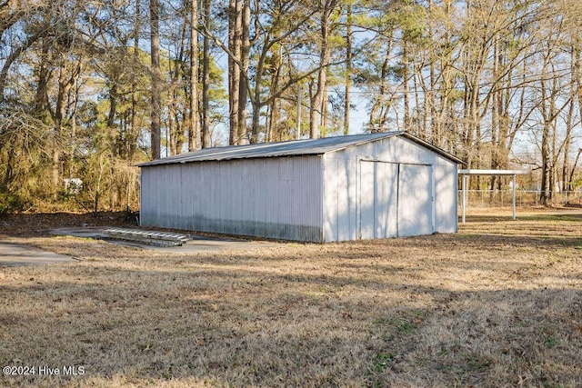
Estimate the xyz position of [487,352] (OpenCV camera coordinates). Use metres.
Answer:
(1.69, 1.36, 4.49)

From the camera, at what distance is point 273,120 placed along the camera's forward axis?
1315 inches

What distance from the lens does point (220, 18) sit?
79.3 feet

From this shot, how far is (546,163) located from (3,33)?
35.4 m

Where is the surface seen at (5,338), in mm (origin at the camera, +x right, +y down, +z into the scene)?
(-2622, 1330, 4824)

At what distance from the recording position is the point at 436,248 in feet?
40.7

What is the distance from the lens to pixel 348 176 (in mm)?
13750

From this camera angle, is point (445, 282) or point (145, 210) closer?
point (445, 282)

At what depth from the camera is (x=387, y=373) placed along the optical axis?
400 centimetres

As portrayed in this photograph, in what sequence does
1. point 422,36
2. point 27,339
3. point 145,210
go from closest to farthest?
point 27,339, point 145,210, point 422,36

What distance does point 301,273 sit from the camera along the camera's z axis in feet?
28.0

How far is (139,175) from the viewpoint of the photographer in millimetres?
20984

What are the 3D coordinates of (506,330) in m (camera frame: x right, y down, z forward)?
(2.12, 1.34, 5.16)

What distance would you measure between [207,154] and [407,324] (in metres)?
13.5

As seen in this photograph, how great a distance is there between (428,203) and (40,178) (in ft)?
46.6

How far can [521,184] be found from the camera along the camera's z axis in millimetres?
45500

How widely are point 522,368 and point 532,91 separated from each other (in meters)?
35.7

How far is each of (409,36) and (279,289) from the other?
18.9 m

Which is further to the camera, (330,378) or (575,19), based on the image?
(575,19)

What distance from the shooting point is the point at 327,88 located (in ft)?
103

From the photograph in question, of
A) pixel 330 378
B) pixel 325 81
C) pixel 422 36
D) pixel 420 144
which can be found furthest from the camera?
pixel 325 81

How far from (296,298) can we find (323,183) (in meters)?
6.50

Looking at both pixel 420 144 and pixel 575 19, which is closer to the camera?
pixel 420 144
